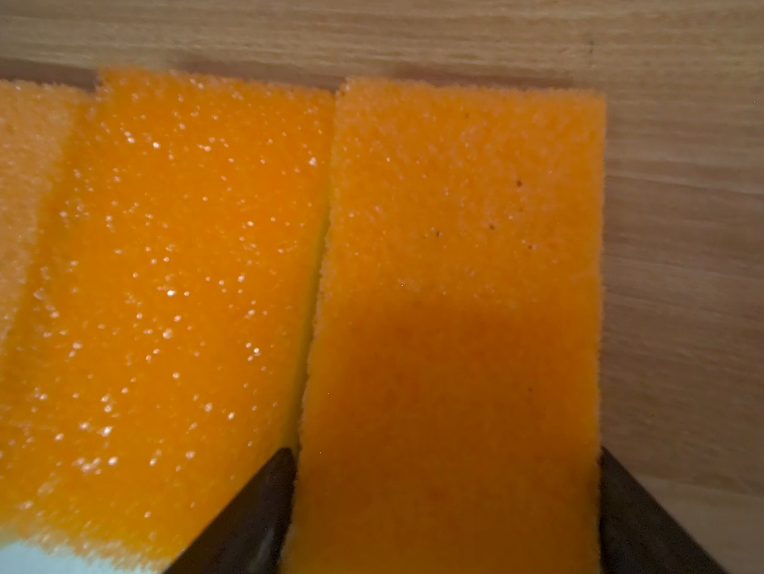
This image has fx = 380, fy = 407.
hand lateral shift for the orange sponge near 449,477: right 0.4 centimetres
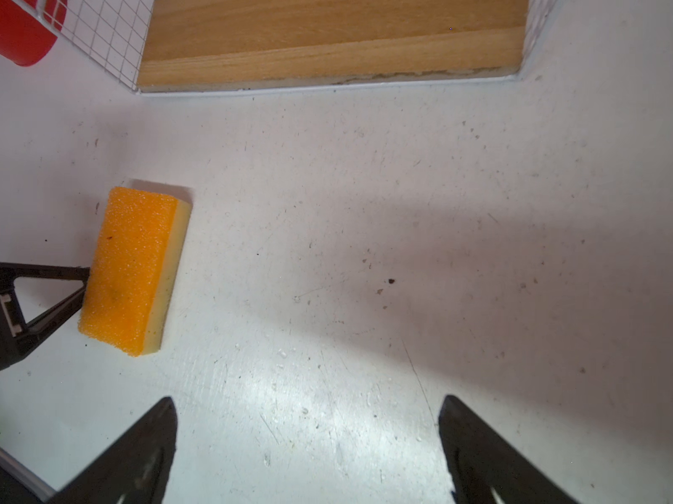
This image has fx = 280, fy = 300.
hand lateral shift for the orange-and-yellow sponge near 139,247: left 12.6 centimetres
